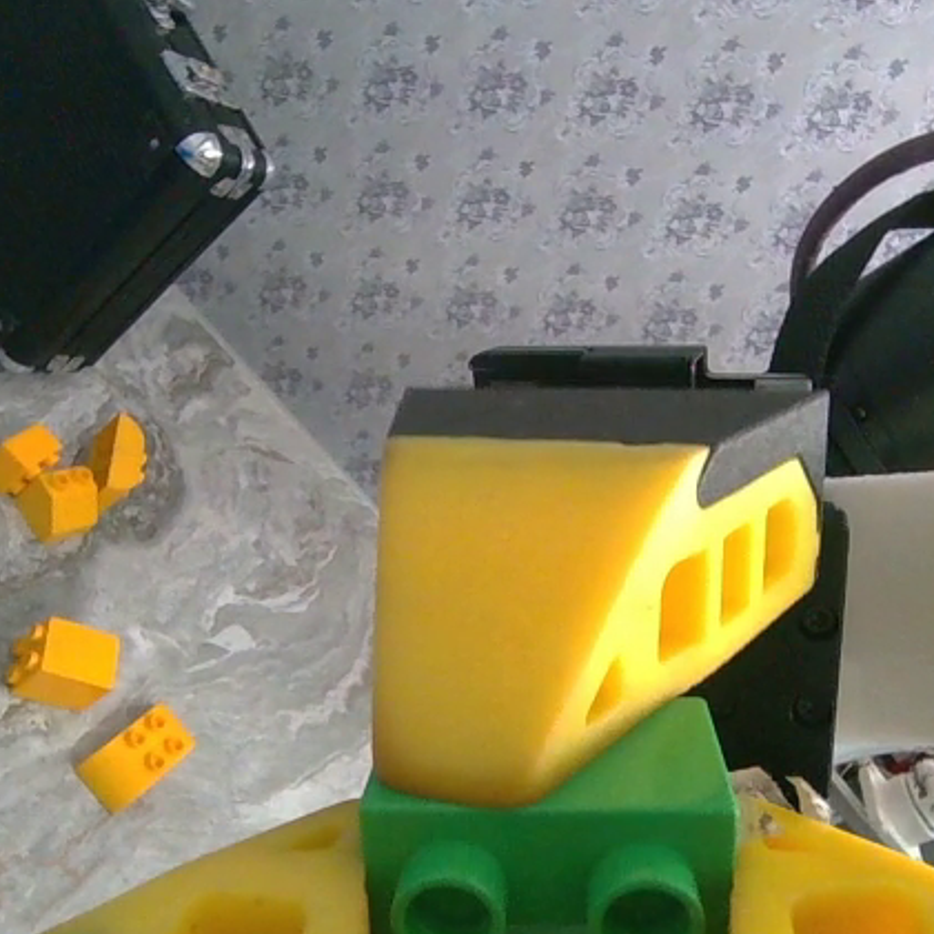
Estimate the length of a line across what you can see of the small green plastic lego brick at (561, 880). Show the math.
Physical span ~ 3.0 cm
Edges: (367, 880), (733, 880)
Span in pixels = 733 - 367 = 366 px
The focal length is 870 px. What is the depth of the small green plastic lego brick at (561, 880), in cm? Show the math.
Depth = focal length * physical span / span in pixels = 870 * 3.0 / 366 = 7.1 cm
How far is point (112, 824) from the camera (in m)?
0.448
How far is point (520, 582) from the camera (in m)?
0.079
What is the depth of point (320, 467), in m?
0.751
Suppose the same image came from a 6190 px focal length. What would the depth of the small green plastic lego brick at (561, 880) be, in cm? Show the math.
Depth = focal length * physical span / span in pixels = 6190 * 3.0 / 366 = 50.7 cm
